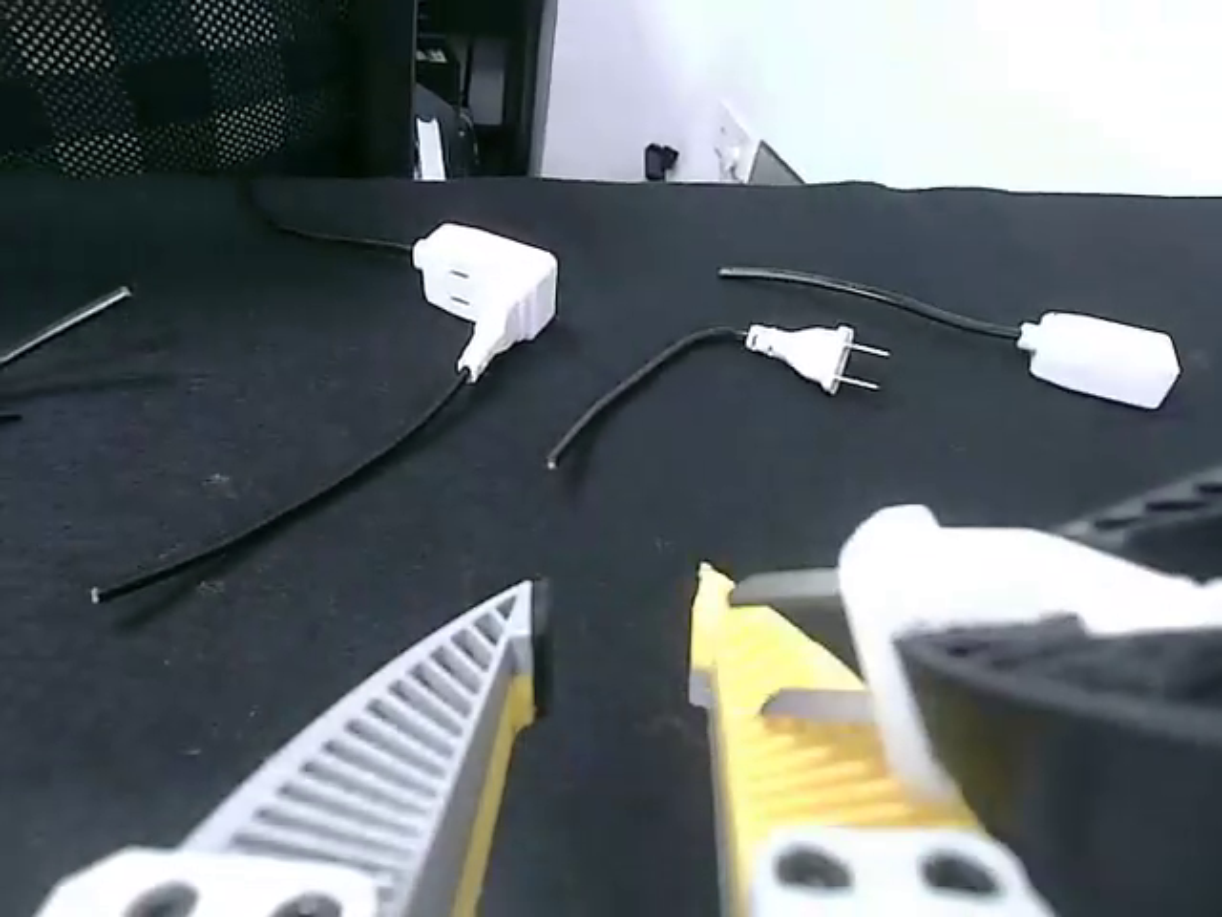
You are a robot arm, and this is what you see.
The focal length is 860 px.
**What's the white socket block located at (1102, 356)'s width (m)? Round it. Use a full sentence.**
Side to side, the width of the white socket block located at (1102, 356) is about 0.03 meters.

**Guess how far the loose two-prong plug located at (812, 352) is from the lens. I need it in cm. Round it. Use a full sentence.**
Seen from the camera, the loose two-prong plug located at (812, 352) lies at a depth of 32 centimeters.

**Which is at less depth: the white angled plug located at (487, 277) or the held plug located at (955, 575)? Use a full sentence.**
Measured from the camera, the closer of the white angled plug located at (487, 277) and the held plug located at (955, 575) is the held plug.

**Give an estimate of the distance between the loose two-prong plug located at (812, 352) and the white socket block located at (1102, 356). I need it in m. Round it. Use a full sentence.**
The vector from the loose two-prong plug located at (812, 352) to the white socket block located at (1102, 356) has a length of 0.12 meters.

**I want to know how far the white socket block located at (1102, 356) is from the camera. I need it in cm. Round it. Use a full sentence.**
The camera sees the white socket block located at (1102, 356) at a depth of 33 centimeters.

